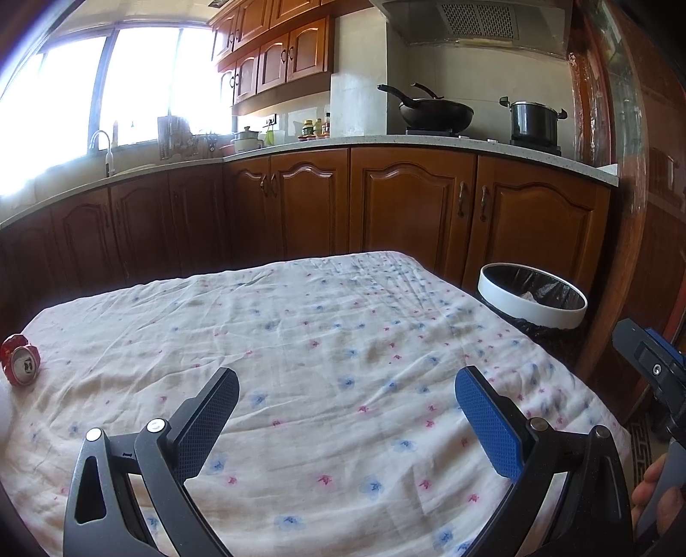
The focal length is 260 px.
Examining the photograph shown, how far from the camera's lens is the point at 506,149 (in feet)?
1.850

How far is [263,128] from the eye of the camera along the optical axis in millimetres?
1703

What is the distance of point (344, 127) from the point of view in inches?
44.71

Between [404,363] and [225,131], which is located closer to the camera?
[404,363]

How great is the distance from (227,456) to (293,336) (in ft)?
0.488

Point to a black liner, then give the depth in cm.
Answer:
(554,291), 38.1 cm

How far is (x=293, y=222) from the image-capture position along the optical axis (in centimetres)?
112.3

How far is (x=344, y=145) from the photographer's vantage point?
2.855 feet

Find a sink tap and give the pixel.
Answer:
(109, 160)

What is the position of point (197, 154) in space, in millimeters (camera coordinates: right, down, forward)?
(-967, -840, 1394)

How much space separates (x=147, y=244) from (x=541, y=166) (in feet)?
5.351

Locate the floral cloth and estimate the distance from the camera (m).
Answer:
(300, 343), 0.265 m

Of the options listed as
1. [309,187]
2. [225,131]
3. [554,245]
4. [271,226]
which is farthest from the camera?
[225,131]

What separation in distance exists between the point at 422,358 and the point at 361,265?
26.0 cm

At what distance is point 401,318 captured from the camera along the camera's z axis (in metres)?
0.310

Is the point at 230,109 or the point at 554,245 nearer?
the point at 554,245

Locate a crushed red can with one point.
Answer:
[20,360]

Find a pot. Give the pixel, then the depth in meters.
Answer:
(534,120), 0.608 meters

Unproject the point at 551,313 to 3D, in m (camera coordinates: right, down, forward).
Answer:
(0.259, 0.037, 0.265)

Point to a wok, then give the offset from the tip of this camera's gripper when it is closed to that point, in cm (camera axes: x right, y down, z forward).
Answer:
(435, 112), offset (32.7, -66.6, 66.4)

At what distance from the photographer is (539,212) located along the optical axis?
0.590 m

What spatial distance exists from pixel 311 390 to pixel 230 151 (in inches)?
68.27

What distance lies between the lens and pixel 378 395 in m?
0.202
